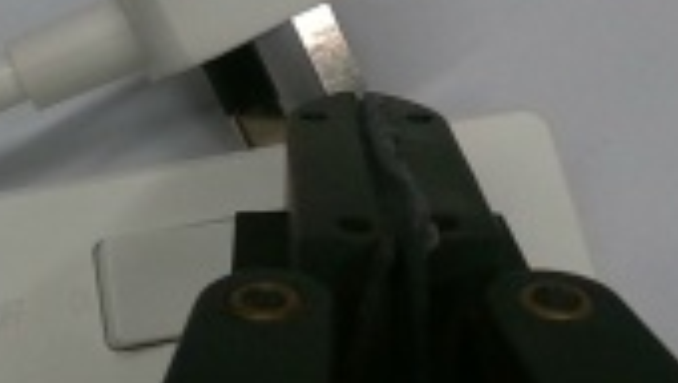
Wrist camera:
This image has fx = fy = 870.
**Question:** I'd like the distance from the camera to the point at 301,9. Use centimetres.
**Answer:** 11.5cm

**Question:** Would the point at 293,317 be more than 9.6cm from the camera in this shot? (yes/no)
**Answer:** no

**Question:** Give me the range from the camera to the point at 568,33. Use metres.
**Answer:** 0.153m

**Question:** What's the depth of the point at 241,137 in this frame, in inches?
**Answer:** 5.5in

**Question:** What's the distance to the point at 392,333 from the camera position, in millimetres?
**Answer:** 82mm

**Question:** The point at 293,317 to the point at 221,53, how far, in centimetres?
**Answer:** 5.2cm

